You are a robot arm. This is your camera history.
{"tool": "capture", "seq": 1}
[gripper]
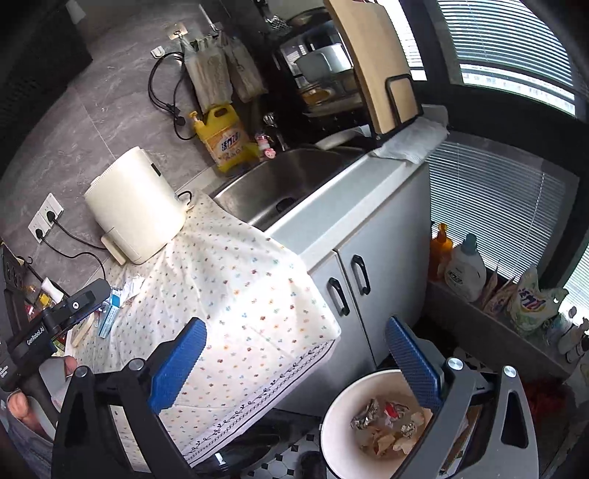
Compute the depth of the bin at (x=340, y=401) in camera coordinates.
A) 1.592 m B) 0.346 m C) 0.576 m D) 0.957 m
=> B)
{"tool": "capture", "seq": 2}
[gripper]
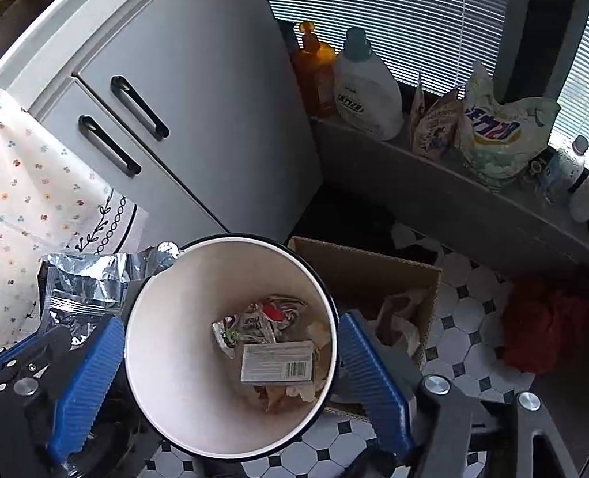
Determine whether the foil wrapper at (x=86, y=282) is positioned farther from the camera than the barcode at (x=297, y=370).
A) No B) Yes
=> A)
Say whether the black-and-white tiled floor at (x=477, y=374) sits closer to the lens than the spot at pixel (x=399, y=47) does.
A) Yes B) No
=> B)
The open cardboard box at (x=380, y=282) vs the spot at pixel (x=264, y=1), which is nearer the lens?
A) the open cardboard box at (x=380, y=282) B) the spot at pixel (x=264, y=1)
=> B)
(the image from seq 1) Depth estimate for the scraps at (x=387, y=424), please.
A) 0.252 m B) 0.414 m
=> B)
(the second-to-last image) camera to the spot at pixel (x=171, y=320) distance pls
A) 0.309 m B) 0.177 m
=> A)
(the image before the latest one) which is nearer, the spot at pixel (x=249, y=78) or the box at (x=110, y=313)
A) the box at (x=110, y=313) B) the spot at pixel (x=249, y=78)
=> A)
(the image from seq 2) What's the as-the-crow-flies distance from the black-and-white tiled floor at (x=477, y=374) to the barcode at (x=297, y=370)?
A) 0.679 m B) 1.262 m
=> A)
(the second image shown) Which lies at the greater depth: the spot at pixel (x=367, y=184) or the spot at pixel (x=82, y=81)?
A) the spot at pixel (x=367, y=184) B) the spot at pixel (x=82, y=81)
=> A)
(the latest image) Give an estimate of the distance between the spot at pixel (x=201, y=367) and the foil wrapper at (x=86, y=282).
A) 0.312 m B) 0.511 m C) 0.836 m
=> A)
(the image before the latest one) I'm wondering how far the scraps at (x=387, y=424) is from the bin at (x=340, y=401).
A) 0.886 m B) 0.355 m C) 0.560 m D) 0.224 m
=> D)
